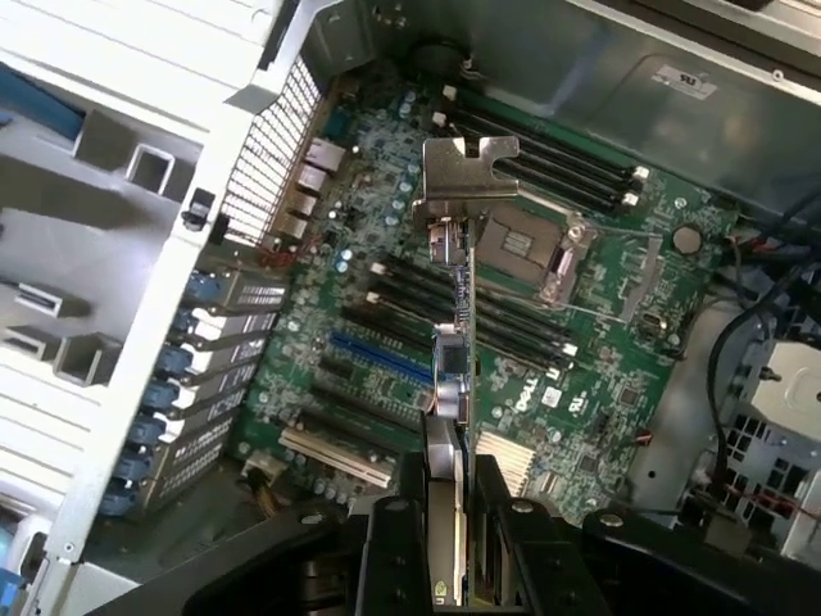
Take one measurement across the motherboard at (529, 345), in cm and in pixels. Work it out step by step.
Physical size ≈ 29.3 cm
Edges: (286, 251), (661, 397)
Size in the image = √((661 - 286)² + (397 - 251)²) = 402 px
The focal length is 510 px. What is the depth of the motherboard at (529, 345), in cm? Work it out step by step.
Depth = focal length · physical size / size in the image = 510 · 29.3 / 402 = 37.2 cm
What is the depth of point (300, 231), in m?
0.359
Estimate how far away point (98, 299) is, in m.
0.397
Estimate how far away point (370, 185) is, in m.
0.371
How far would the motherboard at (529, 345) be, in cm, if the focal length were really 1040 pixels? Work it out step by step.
Depth = focal length · physical size / size in the image = 1040 · 29.3 / 402 = 75.8 cm
